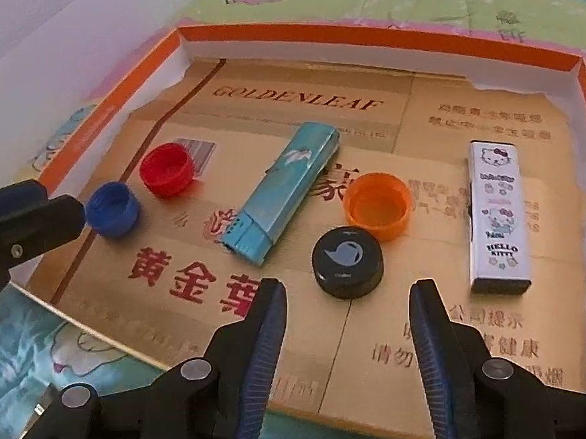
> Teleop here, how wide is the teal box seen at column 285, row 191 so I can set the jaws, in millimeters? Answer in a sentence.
The teal box seen at column 285, row 191 is roughly 22 mm across.
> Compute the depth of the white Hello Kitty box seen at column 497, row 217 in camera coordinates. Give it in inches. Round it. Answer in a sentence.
Along the camera's viewing axis, the white Hello Kitty box seen at column 497, row 217 is 7 in out.
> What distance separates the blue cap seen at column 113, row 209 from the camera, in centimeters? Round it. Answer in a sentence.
Relative to the camera, the blue cap seen at column 113, row 209 sits at a depth of 19 cm.
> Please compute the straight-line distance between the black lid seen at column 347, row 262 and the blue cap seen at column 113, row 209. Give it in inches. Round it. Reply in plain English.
Straight-line distance, the black lid seen at column 347, row 262 to the blue cap seen at column 113, row 209: 5 in.
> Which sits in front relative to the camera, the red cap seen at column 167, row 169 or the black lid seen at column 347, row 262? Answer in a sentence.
Of the red cap seen at column 167, row 169 and the black lid seen at column 347, row 262, the one in front from the camera's view is the black lid.
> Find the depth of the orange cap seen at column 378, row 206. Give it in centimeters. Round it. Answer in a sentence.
The orange cap seen at column 378, row 206 lies at roughly 19 cm from the camera.
